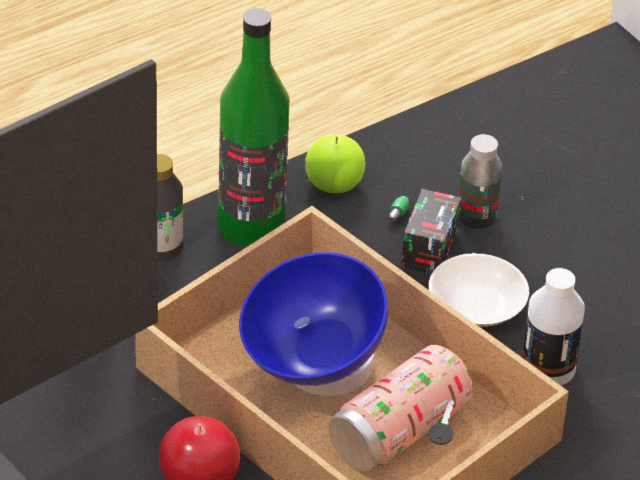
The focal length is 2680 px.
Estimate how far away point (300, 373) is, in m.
2.831
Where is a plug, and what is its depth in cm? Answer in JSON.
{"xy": [398, 208], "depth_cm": 304.7}
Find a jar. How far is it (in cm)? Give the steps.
Location: (400, 408)
Edge pixels: (337, 452), (464, 364)
Span in pixels = √((464 − 337)² + (452 − 364)²) = 155 px
Physical span ≈ 16.2 cm
Distance = focal length × physical span / span in pixels = 2680 × 16.2 / 155 = 280.1 cm
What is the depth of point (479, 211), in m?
3.030
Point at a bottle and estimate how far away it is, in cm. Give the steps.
Location: (480, 183)
Edge pixels: (460, 179), (500, 184)
Span in pixels = √((500 − 460)² + (184 − 179)²) = 40 px
Physical span ≈ 4.6 cm
Distance = focal length × physical span / span in pixels = 2680 × 4.6 / 40 = 308.2 cm
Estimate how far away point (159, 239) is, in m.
2.967
